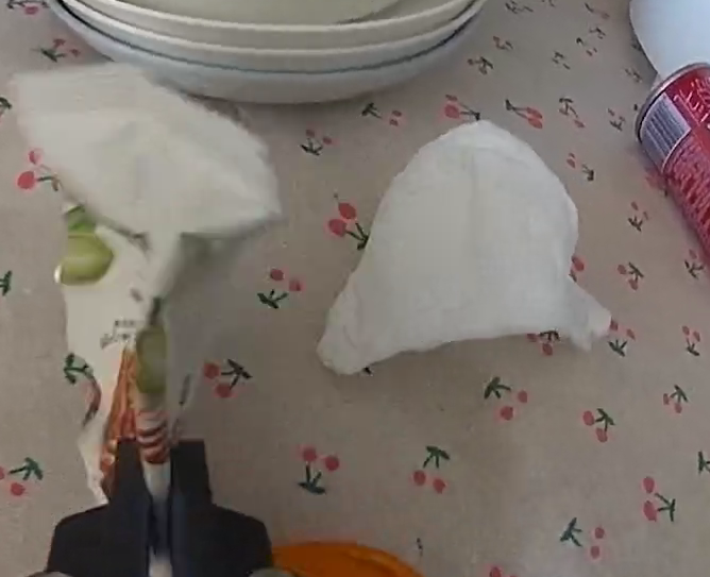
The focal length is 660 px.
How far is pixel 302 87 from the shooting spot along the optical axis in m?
0.195

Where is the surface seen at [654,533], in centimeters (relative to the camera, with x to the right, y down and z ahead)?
(9.3, 6.8, 16.9)

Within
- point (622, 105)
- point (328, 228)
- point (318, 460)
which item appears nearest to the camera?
point (318, 460)

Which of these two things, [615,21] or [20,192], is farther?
[615,21]

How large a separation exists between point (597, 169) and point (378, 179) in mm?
98

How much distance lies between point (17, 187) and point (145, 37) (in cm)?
5.9

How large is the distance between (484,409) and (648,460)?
59 millimetres

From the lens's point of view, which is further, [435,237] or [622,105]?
[622,105]

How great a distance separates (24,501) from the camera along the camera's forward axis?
0.130 metres

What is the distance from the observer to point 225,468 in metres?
0.150

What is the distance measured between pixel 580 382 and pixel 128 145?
149 mm

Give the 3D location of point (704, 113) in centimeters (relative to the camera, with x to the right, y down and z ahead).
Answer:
(14.4, -6.6, 22.8)

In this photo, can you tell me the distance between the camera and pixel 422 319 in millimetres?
154

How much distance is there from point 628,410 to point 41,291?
0.175m

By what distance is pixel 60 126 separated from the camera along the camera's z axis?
9.2 cm

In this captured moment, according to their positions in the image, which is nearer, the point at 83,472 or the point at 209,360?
the point at 83,472

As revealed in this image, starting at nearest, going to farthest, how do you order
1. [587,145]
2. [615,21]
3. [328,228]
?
[328,228] < [587,145] < [615,21]

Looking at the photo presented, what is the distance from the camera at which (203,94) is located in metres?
0.201

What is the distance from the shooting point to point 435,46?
20.4 centimetres

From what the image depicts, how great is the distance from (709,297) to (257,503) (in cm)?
19.1

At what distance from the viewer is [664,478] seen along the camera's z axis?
180mm

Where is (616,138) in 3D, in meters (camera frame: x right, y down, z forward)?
(0.119, -0.063, 0.267)

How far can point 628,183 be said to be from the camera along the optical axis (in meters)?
0.250
